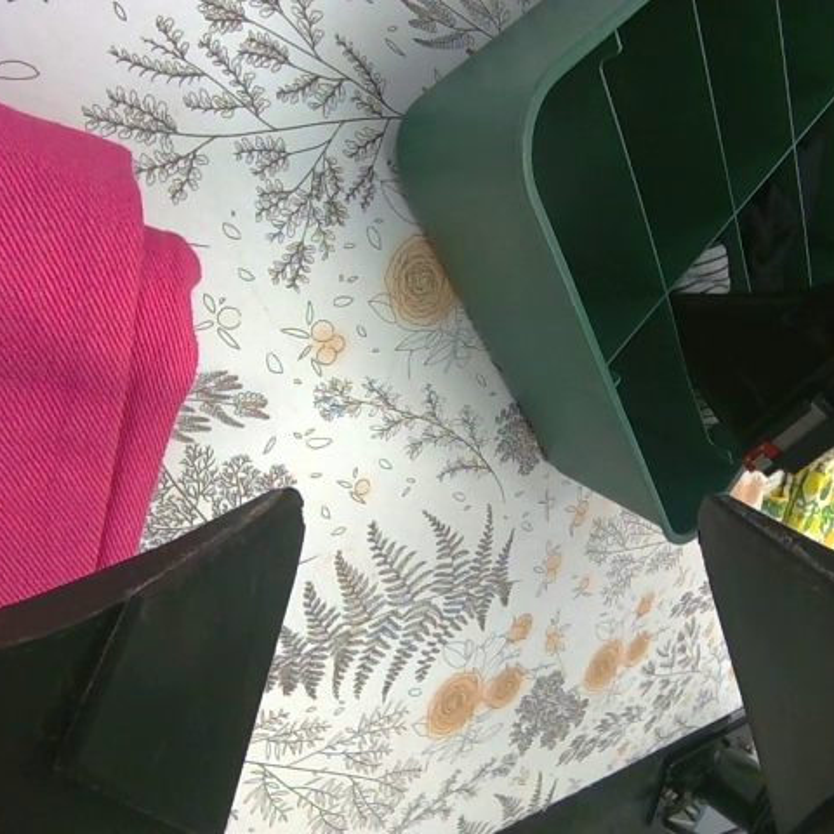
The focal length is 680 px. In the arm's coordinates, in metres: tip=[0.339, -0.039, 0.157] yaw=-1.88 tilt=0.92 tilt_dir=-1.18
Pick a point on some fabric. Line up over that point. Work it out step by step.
Fabric: pixel (77, 294)
Going straight down, the gripper lands at: (228, 382)
Error right in the picture ≈ -0.052 m
Error up in the picture ≈ 0.042 m
Picture right, in the arm's axes = (cos(yaw), sin(yaw)) = (cos(-1.88), sin(-1.88)) = (-0.304, -0.953)
Picture up, in the arm's axes = (-sin(yaw), cos(yaw)) = (0.953, -0.304)
Move = error right × picture right + error up × picture up = -0.052 × (-0.304, -0.953) + 0.042 × (0.953, -0.304) = (0.056, 0.037) m
Goal = tip + move = (0.339, -0.039) + (0.056, 0.037) = (0.395, -0.002) m
Distance to move = √(0.056² + 0.037²) = 0.067 m
Lined up to begin with (within 0.02 m)? 0.067 ≥ 0.02, so no
